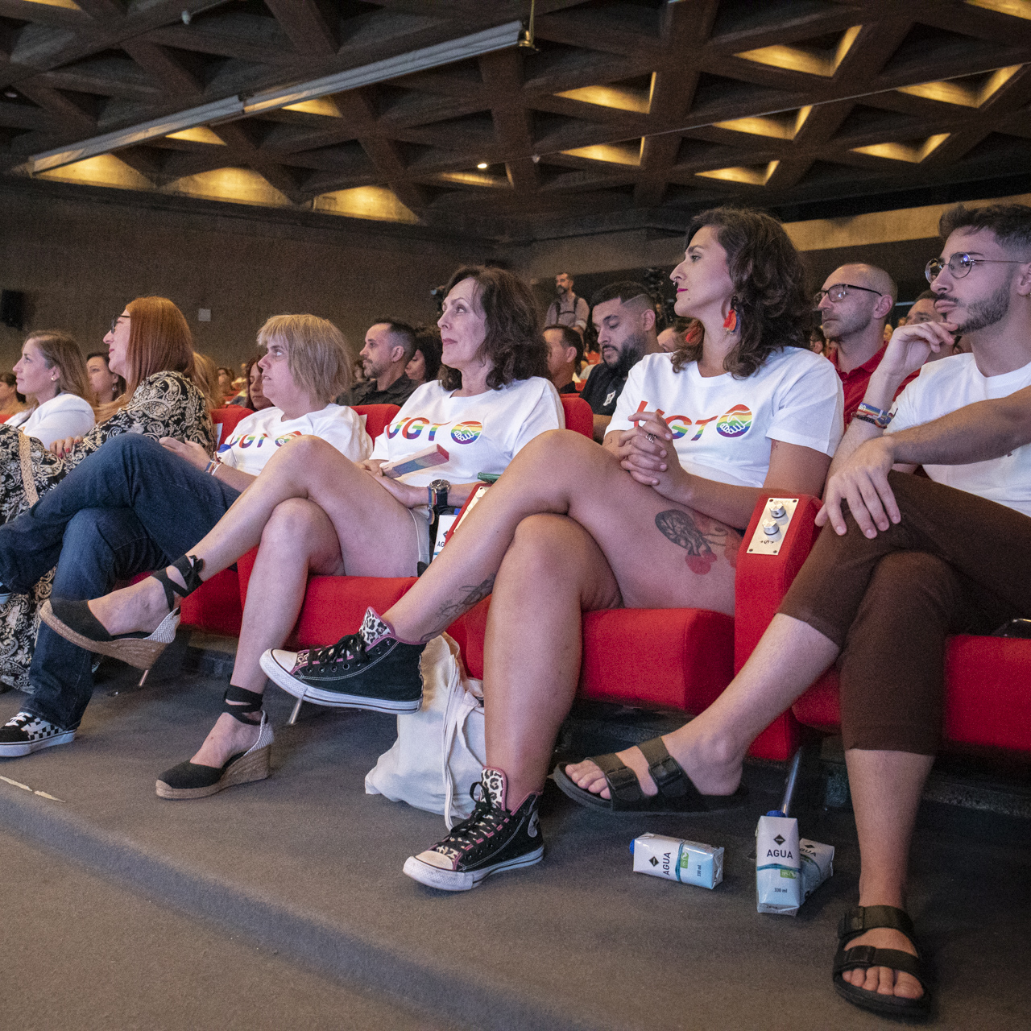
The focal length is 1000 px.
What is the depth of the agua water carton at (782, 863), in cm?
130.6
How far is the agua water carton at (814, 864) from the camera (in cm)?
139.7
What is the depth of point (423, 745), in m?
1.66
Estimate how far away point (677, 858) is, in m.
1.41
